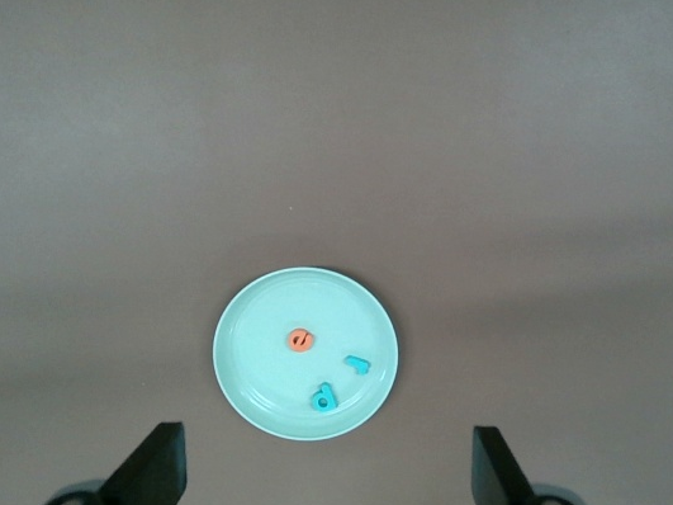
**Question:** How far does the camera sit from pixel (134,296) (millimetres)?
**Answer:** 545 millimeters

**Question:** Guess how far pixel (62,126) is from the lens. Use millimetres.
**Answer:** 512 millimeters

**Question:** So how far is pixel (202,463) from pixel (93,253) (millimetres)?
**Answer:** 273 millimeters

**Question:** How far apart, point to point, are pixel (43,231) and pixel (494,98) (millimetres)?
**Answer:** 491 millimeters

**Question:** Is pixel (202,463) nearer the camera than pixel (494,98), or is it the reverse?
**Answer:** Pixel (494,98)

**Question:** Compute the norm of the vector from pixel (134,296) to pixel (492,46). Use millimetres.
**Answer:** 456 millimeters

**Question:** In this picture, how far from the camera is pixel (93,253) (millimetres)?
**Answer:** 537 millimeters

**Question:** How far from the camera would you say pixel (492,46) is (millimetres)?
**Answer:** 480 millimeters

